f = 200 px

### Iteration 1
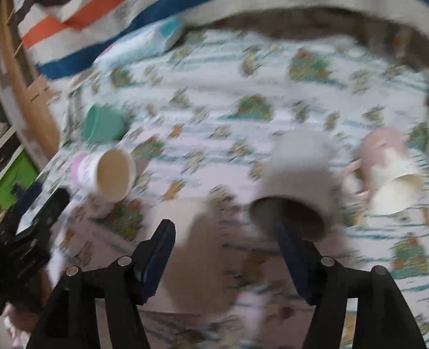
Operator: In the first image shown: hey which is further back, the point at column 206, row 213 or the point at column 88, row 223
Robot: The point at column 88, row 223 is the farther one.

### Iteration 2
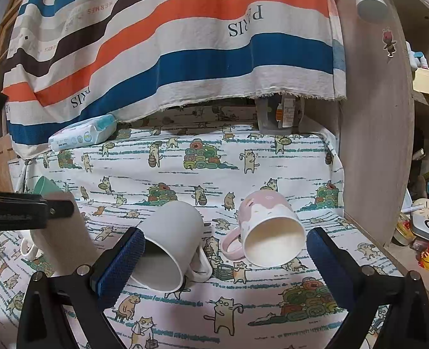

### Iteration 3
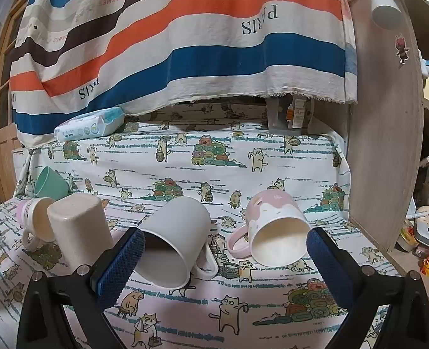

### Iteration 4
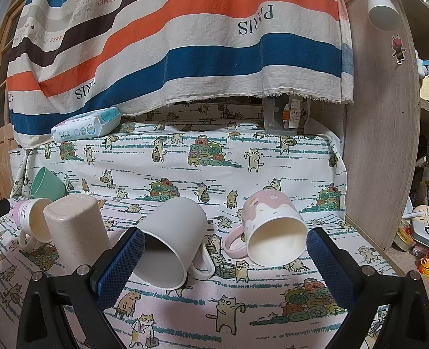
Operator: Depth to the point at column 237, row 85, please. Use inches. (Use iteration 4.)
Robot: 15.2in, roughly.
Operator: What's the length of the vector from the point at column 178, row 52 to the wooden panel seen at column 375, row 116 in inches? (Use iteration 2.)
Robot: Looks like 15.2in.
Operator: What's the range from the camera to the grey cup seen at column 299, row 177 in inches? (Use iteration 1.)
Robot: It's roughly 6.1in from the lens.
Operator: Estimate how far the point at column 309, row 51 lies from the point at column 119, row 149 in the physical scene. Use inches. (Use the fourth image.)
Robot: About 17.5in.
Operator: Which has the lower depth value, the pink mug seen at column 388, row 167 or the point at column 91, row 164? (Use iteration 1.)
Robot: That would be the pink mug seen at column 388, row 167.
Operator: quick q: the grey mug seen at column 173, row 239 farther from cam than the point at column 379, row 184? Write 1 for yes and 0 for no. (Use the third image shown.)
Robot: 0
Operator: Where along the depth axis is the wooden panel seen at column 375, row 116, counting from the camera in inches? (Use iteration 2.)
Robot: Maybe 9.3in.
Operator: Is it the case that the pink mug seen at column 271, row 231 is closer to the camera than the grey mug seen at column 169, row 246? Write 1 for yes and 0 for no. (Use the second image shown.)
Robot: 0
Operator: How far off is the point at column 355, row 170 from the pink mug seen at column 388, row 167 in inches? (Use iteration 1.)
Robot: Roughly 3.3in in a straight line.
